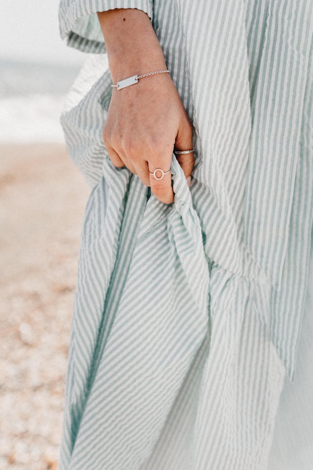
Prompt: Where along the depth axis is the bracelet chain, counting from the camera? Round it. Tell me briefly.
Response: It's about 0.57 m away.

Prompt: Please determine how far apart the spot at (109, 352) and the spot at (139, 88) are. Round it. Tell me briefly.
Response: About 0.28 m.

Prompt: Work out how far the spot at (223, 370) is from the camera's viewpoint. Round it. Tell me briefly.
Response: The depth is 0.60 m.

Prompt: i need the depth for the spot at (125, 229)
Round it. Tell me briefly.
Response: Roughly 0.63 m.

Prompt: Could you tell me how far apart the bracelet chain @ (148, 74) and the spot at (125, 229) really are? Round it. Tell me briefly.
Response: Roughly 0.17 m.

